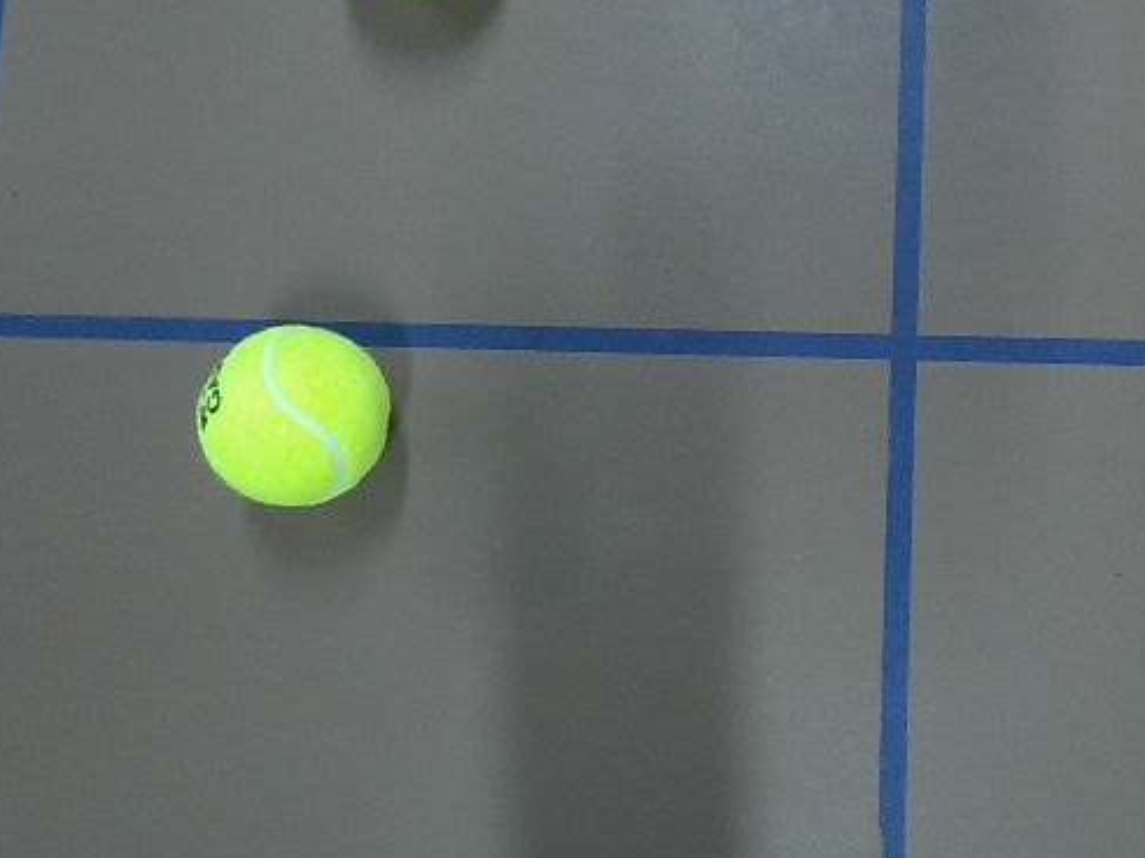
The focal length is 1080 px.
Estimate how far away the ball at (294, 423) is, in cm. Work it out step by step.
Actual span ≈ 6.6 cm
Edge pixels: (294, 325), (294, 507)
Span in the image = 507 − 325 = 182 px
Depth = focal length × actual span ÷ span in the image = 1080 × 6.6 ÷ 182 = 39.2 cm
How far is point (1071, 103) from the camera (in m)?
0.423
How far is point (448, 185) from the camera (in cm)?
44.5
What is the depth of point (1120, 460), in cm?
40.9
